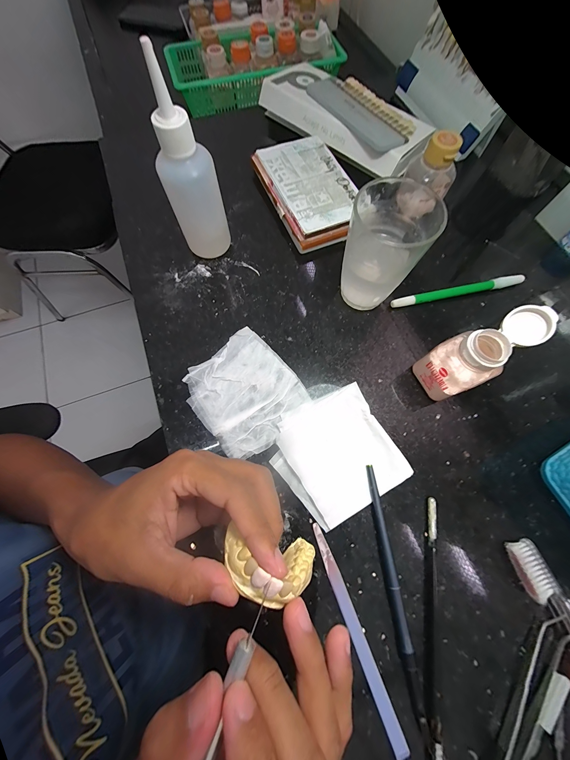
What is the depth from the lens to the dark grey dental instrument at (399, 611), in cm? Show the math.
Opposite edges: (367, 467), (427, 752)
Physical span across the view ≈ 21.3 cm
Apparent span = √((427 - 367)² + (752 - 467)²) = 291 px
Focal length ≈ 260 px
Depth = focal length · physical span / apparent span = 260 · 21.3 / 291 = 19.0 cm
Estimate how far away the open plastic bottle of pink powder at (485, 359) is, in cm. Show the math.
Opposite edges: (419, 382), (558, 318)
Physical span across the view ≈ 12.6 cm
Apparent span = √((558 - 419)² + (382 - 318)²) = 153 px
Depth = focal length · physical span / apparent span = 260 · 12.6 / 153 = 21.4 cm
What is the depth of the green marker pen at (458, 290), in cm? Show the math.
Opposite edges: (389, 305), (525, 278)
Physical span across the view ≈ 14.5 cm
Apparent span = √((525 - 389)² + (305 - 278)²) = 139 px
Depth = focal length · physical span / apparent span = 260 · 14.5 / 139 = 27.1 cm
